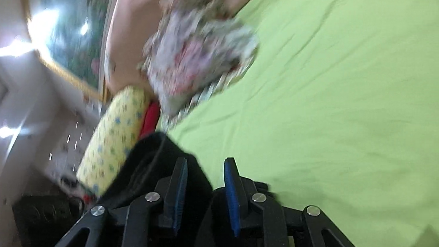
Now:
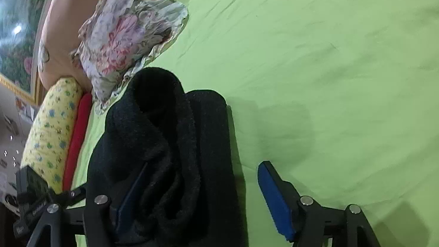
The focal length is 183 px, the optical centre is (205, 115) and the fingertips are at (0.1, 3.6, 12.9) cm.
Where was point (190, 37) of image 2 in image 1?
[260, 77]
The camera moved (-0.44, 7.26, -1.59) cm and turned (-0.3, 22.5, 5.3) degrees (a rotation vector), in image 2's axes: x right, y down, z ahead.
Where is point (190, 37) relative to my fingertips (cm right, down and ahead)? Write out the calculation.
In image 1: (260, 77)
Lens distortion: too large to triangulate
Estimated depth ≈ 29.5 cm
Right of the camera ≈ -2.6 cm
Down from the camera ≈ -13.6 cm
Offset = (right, down, depth) - fingertips = (-2.6, -13.6, 29.5) - (0.1, 3.6, 12.9) = (-2.7, -17.2, 16.6) cm
Between the fingers? no
